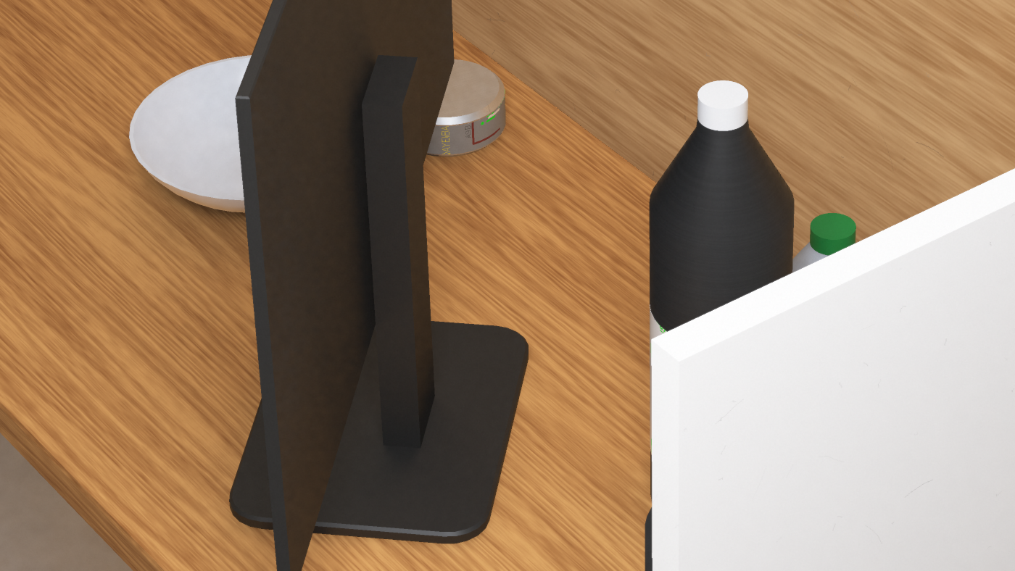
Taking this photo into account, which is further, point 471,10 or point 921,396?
point 471,10

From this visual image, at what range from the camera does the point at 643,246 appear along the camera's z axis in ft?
8.248

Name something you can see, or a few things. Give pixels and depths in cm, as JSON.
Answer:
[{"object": "monitor", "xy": [354, 278], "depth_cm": 219.2}]

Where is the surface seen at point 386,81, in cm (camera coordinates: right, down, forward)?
(-7.4, -12.6, 218.7)

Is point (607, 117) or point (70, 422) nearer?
point (70, 422)

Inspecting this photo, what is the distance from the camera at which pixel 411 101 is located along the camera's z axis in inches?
86.47

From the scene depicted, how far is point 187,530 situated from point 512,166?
45.0 centimetres

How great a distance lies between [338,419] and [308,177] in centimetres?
20.4

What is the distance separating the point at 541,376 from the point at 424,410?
10.5cm

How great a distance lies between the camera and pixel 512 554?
2.256 metres

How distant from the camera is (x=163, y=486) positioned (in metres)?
2.319

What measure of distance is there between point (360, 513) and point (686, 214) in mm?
313

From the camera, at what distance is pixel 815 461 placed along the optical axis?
1671 millimetres

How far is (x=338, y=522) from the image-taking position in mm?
2270

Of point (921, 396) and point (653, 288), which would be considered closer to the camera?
point (921, 396)

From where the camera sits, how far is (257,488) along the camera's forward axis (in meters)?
2.299

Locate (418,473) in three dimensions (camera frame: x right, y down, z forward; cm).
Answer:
(-5.8, 12.2, 230.6)

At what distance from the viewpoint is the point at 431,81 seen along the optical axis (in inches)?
95.62
